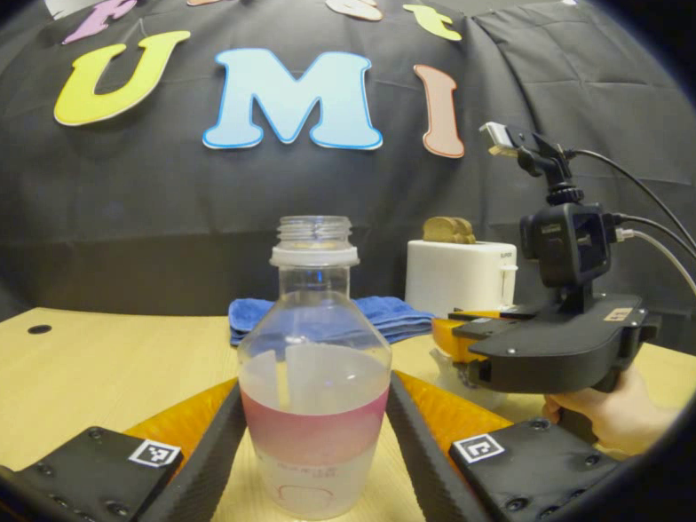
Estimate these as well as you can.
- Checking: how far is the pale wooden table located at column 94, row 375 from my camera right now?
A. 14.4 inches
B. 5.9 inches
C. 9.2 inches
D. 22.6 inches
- C
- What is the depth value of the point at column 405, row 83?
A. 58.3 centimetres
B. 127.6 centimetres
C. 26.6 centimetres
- A
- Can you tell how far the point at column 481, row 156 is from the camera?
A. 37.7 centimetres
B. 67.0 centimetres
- B
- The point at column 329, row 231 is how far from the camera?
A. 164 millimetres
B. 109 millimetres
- B
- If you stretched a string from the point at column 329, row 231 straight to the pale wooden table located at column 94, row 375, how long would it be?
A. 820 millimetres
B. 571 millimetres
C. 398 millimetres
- C
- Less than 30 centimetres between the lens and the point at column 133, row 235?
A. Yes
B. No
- B
